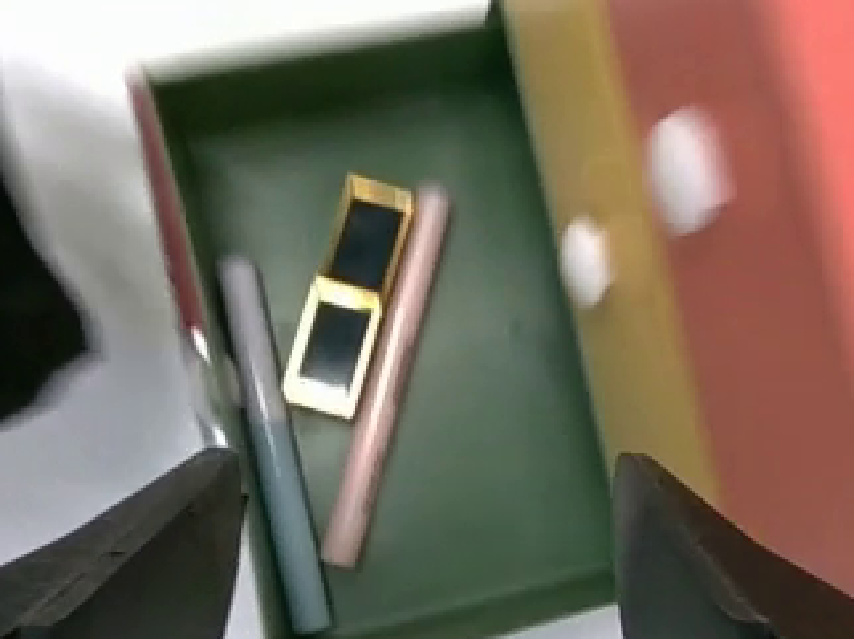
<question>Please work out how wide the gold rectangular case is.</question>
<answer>2.4 cm</answer>
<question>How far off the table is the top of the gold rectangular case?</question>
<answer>2.2 cm</answer>
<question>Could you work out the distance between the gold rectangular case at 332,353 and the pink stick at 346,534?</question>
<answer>6.0 cm</answer>
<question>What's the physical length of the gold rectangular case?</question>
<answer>7.9 cm</answer>
